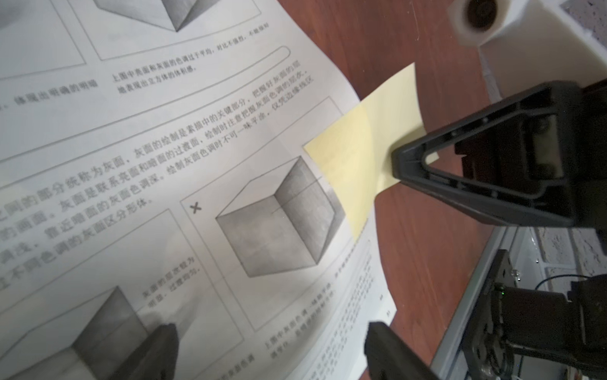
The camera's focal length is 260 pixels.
Prompt: I'd like to know how much farther the spot at (456, 233) is than the spot at (103, 280) from where the camera is.
Response: Depth difference is 23.6 centimeters.

Prompt: The spot at (454, 344): how much farther than the spot at (140, 50)?
Response: It's 18.5 centimeters deeper.

Prompt: Please report the distance between the lens and the spot at (22, 8).
Response: Estimated at 7.0 centimeters.

Prompt: How far apart, point to point, are the spot at (419, 29) and the spot at (232, 140)?
Response: Straight line: 28.8 centimeters.

Prompt: the depth at the spot at (232, 140)?
Response: Close to 11.7 centimeters.

Prompt: Need depth of the spot at (419, 29) from the camera.
Response: Maybe 30.2 centimeters.

